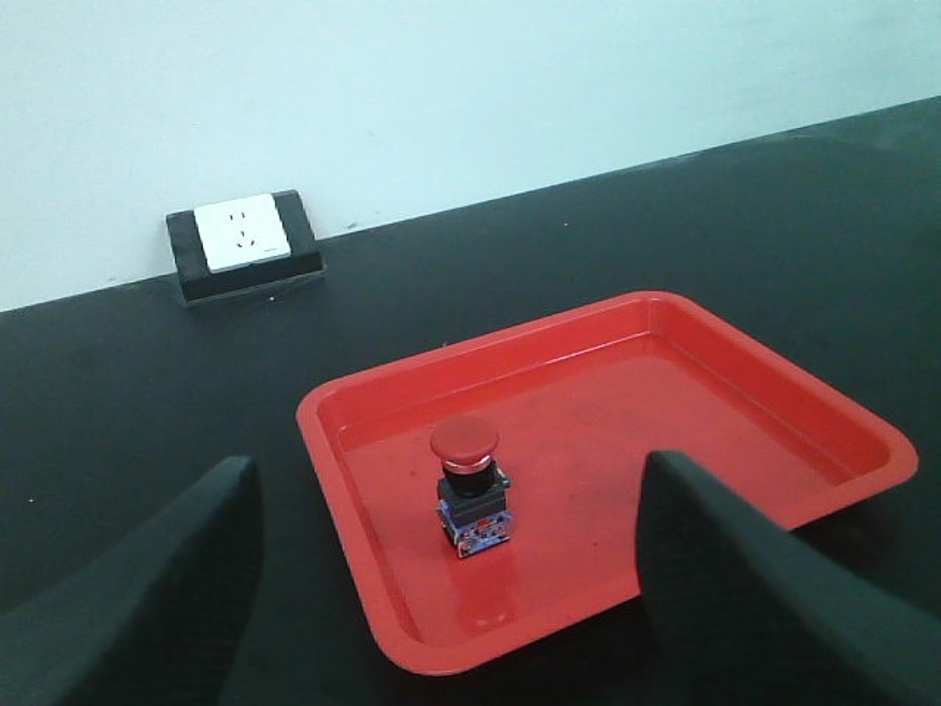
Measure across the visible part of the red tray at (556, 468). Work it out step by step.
Actual span ≈ 32.5 cm
Endpoints: (343, 544), (815, 378)
Span in the image = √((815 - 343)² + (544 - 378)²) = 500 px
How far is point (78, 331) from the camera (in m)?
0.738
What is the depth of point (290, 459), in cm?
52.1
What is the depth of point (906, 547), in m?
0.405
